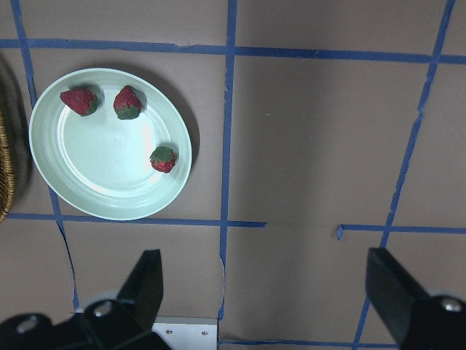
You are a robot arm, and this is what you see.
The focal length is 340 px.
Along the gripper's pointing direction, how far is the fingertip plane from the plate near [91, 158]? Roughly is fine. 28 cm
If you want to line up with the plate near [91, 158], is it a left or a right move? Left
